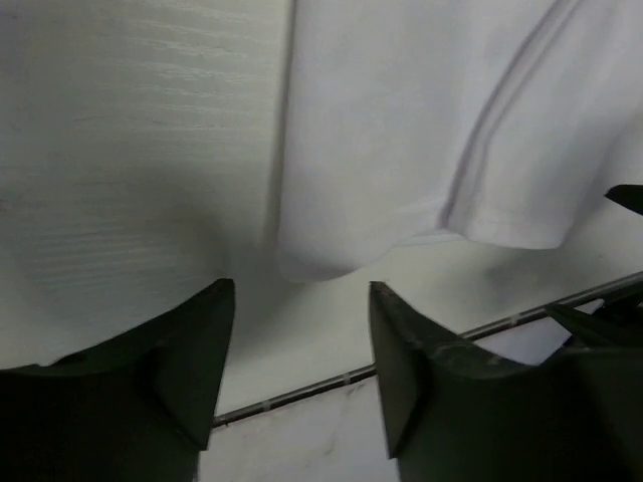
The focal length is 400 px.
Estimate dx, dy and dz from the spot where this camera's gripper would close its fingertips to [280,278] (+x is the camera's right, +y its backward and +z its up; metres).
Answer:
(-0.008, -0.014, 0.003)

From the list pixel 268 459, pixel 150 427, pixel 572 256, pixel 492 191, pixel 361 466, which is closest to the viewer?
pixel 150 427

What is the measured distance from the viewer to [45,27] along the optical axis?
0.084 metres

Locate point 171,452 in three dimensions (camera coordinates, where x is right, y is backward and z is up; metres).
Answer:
(-0.032, -0.087, -0.046)

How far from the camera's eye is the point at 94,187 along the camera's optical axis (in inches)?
4.26

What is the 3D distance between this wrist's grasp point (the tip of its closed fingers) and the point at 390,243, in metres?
0.055

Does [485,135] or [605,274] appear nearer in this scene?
[485,135]

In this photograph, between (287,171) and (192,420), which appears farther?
(287,171)

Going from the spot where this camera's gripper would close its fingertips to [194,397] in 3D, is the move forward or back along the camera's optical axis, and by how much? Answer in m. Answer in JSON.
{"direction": "back", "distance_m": 0.047}

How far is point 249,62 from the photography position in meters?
0.107

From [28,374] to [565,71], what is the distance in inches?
8.20

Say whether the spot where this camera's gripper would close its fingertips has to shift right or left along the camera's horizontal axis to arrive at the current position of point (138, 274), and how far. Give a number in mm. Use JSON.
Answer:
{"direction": "left", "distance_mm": 53}

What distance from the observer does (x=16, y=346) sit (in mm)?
126

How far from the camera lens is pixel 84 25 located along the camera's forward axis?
87mm

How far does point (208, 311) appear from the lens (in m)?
0.115

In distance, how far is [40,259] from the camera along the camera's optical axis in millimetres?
113

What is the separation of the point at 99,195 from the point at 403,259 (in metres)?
0.137

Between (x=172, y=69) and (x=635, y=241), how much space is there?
0.400 m

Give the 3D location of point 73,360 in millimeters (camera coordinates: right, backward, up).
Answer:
(-45, -73, -22)

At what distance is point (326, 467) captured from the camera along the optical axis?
30.9cm

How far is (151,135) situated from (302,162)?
49 millimetres

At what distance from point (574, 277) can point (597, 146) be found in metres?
0.145

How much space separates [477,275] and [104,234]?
0.679ft

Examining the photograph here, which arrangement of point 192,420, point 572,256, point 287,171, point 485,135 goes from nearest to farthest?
1. point 192,420
2. point 287,171
3. point 485,135
4. point 572,256

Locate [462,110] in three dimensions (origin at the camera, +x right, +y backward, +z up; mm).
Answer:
(59, -154, 53)

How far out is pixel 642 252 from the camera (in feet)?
1.201

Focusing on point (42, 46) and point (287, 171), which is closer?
point (42, 46)
